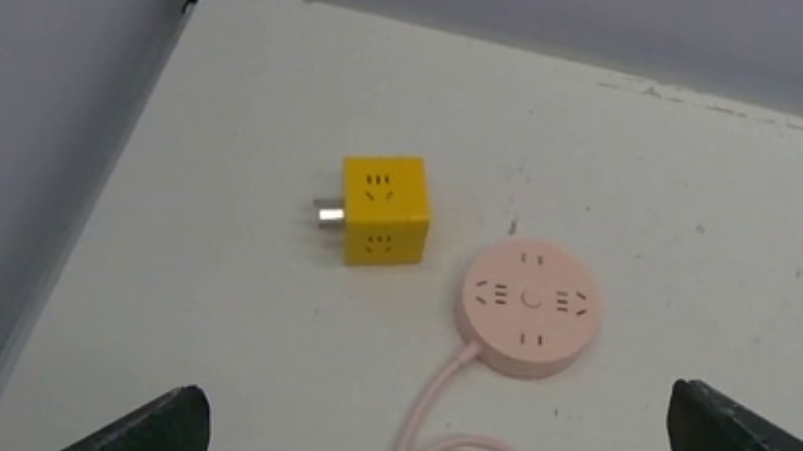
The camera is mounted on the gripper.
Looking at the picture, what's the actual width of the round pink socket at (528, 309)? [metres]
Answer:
0.102m
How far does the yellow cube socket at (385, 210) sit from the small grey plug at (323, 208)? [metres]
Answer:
0.059m
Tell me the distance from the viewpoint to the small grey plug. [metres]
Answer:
0.577m
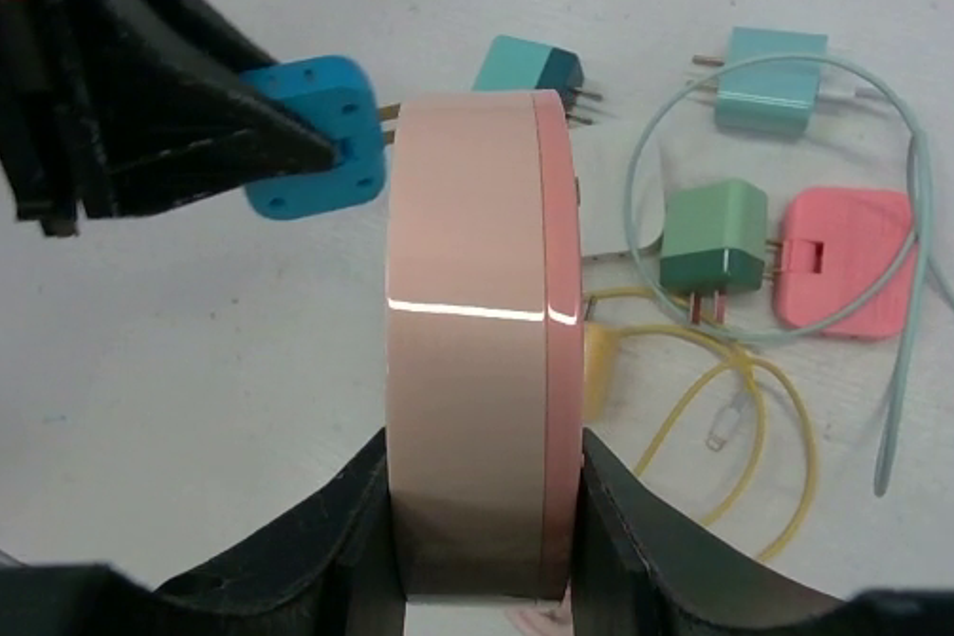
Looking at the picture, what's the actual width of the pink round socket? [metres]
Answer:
0.027m
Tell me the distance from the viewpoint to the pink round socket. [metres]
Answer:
0.105m
